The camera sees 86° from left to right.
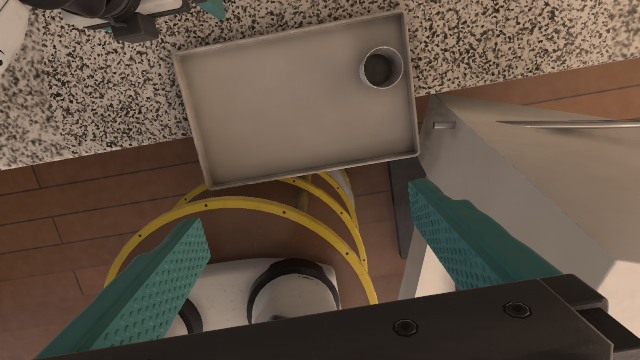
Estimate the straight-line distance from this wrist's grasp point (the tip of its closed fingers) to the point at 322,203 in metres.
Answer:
0.69

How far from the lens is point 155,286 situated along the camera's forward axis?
0.422 ft

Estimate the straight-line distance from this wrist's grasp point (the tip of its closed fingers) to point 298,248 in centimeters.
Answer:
49.3

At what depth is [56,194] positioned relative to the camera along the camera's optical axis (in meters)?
1.59

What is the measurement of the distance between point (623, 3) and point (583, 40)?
0.09 meters

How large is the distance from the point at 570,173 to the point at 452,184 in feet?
0.66

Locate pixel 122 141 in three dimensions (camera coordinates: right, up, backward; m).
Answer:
(-0.419, 0.082, -0.733)

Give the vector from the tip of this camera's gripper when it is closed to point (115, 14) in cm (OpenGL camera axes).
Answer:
(-17.9, 17.2, -13.0)

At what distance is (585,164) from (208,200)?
0.61m

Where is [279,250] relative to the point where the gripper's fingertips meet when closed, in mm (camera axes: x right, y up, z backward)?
(-71, -115, -481)

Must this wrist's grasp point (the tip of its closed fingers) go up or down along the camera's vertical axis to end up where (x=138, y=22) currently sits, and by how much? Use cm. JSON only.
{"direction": "up", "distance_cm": 17.5}

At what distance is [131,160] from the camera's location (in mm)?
1544

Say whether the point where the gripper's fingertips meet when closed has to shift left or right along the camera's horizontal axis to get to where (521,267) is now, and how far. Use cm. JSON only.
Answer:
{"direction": "right", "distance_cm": 6.1}

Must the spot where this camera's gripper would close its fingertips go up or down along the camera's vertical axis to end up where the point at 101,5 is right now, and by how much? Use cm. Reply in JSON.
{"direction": "up", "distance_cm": 16.0}

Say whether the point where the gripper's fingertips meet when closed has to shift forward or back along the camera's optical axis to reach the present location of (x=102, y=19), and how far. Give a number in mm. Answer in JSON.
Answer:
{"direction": "forward", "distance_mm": 137}

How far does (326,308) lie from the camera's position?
1.877ft

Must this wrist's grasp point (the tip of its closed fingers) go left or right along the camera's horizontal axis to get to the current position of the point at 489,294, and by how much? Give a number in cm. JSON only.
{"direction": "right", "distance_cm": 4.1}

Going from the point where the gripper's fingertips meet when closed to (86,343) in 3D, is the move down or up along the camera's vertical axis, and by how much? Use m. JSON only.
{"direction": "down", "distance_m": 0.024}

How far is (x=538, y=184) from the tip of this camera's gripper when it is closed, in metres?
0.35

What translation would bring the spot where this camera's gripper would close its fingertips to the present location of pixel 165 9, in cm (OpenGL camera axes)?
(-14.8, 19.2, -16.2)
